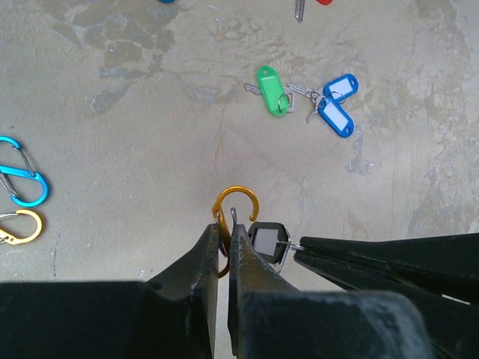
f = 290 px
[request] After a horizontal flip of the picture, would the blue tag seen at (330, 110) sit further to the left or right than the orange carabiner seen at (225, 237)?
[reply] left
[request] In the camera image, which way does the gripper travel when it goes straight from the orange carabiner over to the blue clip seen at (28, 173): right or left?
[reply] left
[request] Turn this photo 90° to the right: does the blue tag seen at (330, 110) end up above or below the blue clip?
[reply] below
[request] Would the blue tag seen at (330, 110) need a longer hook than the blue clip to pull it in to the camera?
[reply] yes
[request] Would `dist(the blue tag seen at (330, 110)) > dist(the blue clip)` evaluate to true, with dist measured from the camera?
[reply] yes
